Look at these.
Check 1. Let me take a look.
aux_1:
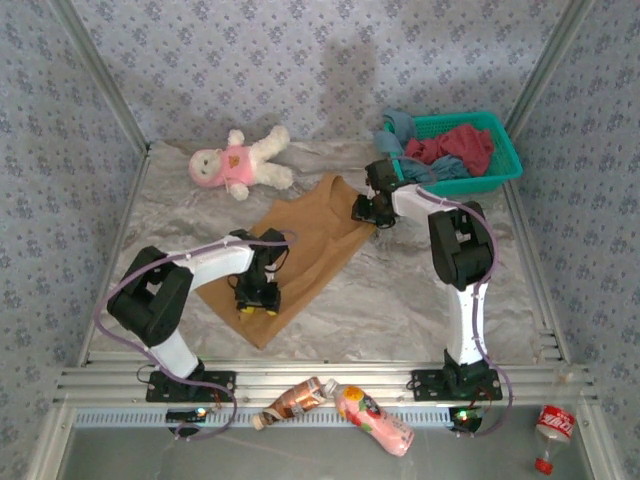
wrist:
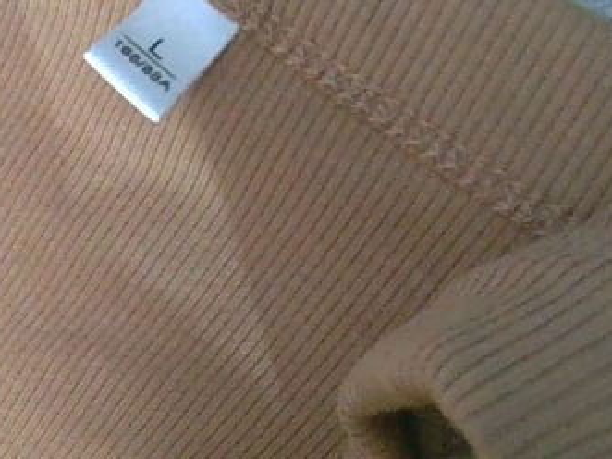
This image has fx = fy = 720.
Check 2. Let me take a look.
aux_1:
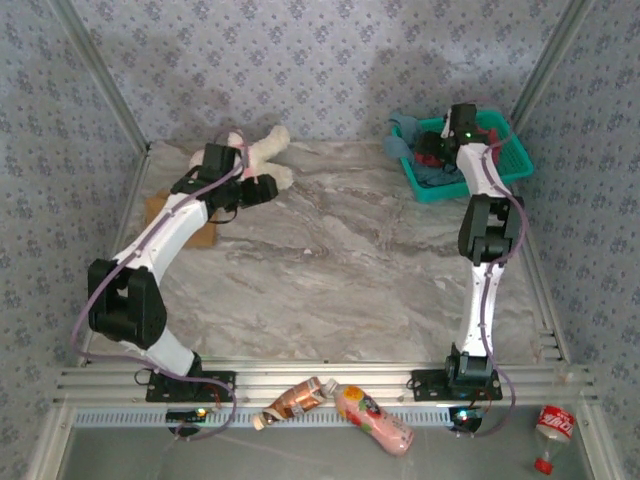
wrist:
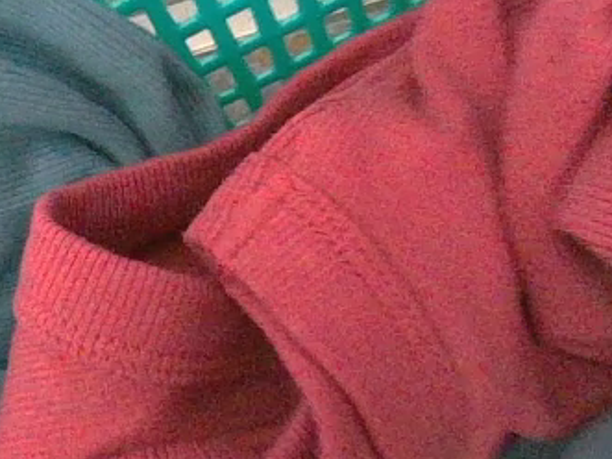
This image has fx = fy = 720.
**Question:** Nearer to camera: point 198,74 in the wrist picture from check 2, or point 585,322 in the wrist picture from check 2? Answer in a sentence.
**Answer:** Comparing how far point 198,74 in the wrist picture from check 2 and point 585,322 in the wrist picture from check 2 are from the camera, the nearer is point 585,322 in the wrist picture from check 2.

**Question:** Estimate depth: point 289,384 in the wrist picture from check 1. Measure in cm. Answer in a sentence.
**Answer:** In camera coordinates, point 289,384 in the wrist picture from check 1 has a depth of 9.5 cm.

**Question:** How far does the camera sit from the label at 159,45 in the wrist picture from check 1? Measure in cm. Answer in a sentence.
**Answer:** Judging by eye, the label at 159,45 in the wrist picture from check 1 is 8.7 cm from the camera.

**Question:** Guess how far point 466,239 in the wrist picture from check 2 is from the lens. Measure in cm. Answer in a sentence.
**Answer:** Point 466,239 in the wrist picture from check 2 lies at roughly 11.5 cm from the camera.

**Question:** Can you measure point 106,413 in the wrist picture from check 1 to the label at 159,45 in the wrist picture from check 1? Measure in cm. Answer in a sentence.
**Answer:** Measured in 3D, the distance from point 106,413 in the wrist picture from check 1 to the label at 159,45 in the wrist picture from check 1 is 5.2 cm.

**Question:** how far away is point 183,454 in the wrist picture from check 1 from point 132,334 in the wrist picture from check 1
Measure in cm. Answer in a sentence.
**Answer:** The distance from point 132,334 in the wrist picture from check 1 to point 183,454 in the wrist picture from check 1 is 1.8 cm.

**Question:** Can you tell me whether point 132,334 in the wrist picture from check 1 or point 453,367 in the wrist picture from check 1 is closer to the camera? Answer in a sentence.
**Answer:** Between point 132,334 in the wrist picture from check 1 and point 453,367 in the wrist picture from check 1, the one that comes first in depth is point 453,367 in the wrist picture from check 1.

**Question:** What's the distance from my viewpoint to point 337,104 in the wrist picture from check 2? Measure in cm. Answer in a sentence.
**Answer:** Looking through the camera, point 337,104 in the wrist picture from check 2 is about 12.6 cm away.

